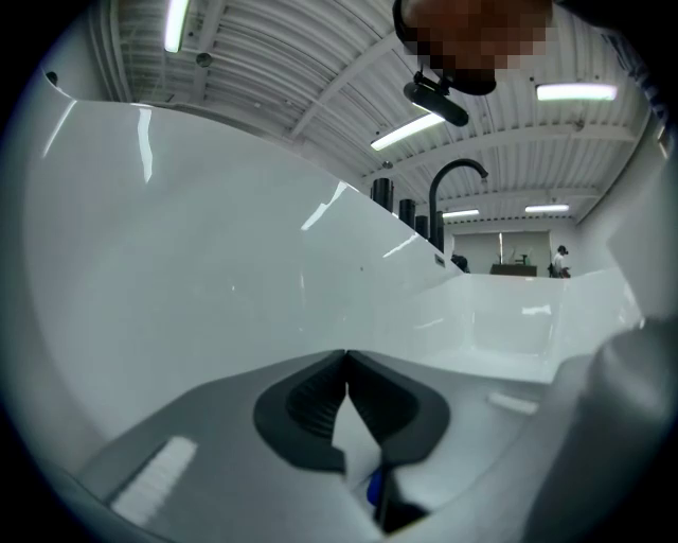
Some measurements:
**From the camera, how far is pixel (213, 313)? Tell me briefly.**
Roughly 3.5 in from the viewpoint.

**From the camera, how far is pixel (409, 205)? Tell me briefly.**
Roughly 13.8 in from the viewpoint.

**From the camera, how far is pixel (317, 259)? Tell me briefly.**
Roughly 6.0 in from the viewpoint.

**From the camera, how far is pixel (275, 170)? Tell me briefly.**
Roughly 5.1 in from the viewpoint.

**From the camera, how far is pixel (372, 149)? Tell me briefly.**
Roughly 99.3 in from the viewpoint.

